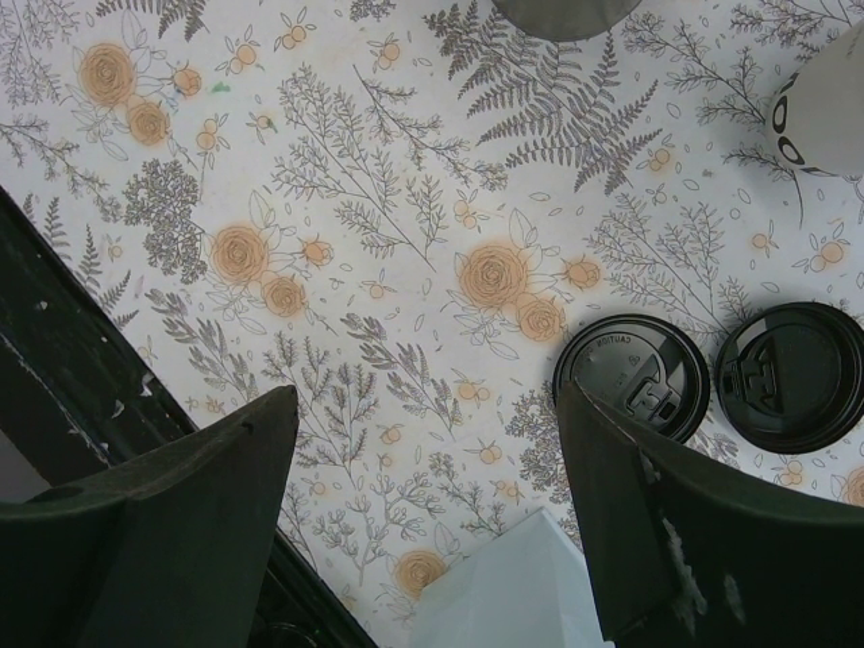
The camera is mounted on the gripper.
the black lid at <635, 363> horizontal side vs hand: Right
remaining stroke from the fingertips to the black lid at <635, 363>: 11.8 centimeters
